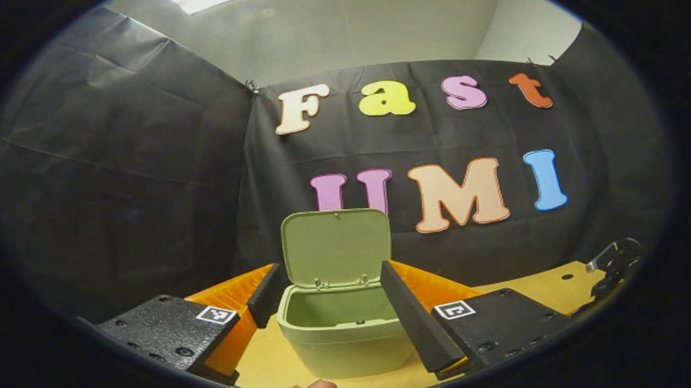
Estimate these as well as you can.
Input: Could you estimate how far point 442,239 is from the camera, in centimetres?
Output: It's 73.0 centimetres away.
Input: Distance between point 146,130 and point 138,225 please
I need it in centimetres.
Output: It's about 35.3 centimetres.
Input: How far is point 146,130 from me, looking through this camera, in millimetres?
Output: 494 millimetres.
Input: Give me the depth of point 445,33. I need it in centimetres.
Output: Maybe 136.6 centimetres.
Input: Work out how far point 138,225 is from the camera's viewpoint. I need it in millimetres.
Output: Point 138,225 sits about 457 millimetres away.
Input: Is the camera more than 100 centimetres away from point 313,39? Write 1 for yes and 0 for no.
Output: 1
